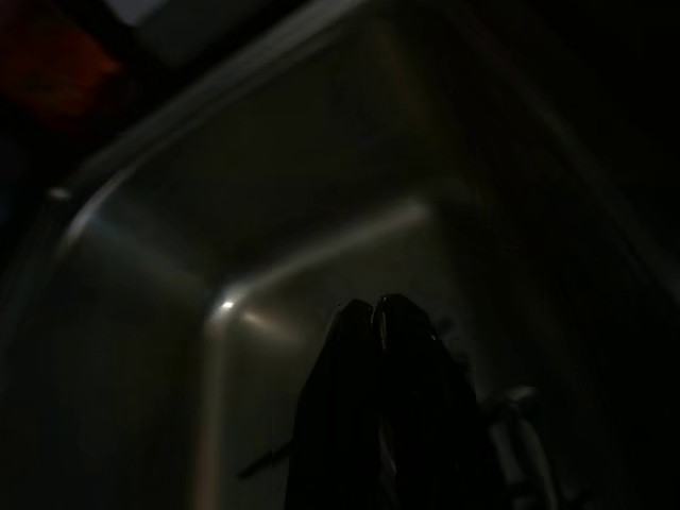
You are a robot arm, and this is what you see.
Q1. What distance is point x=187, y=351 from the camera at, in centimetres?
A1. 45.1 centimetres

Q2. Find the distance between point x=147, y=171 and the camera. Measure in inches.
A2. 15.0 inches

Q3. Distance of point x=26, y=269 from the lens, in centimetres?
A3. 34.1 centimetres

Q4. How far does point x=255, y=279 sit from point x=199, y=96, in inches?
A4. 8.0 inches

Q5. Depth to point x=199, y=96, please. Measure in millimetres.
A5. 345 millimetres

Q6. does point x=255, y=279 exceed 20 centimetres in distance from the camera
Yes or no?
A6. yes

